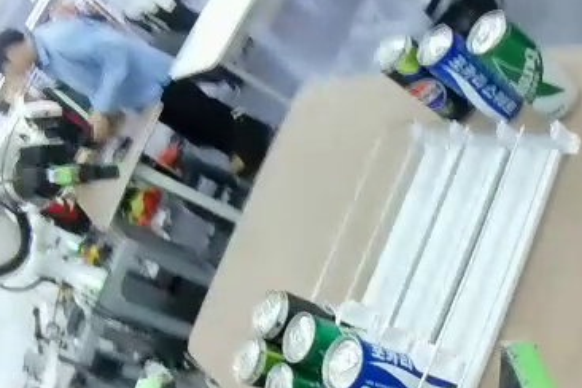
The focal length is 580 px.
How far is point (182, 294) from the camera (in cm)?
280.9
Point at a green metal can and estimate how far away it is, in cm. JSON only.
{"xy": [498, 42], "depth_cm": 53.9}
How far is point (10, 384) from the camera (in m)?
2.261
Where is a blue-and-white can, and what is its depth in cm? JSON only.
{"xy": [446, 53], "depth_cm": 59.8}
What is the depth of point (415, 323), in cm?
64.1
